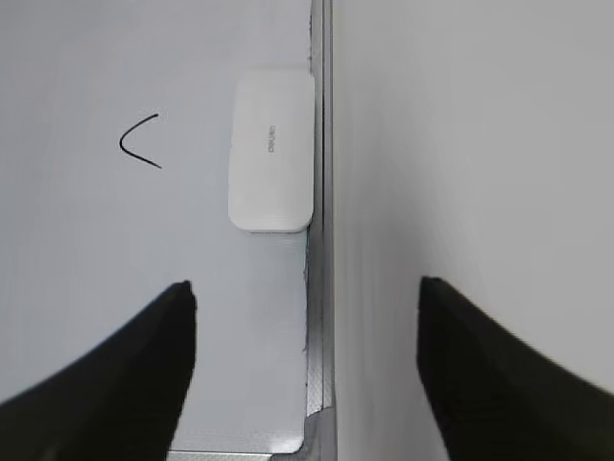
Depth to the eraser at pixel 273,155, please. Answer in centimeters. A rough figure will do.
about 35 centimeters
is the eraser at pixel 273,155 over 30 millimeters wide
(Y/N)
Y
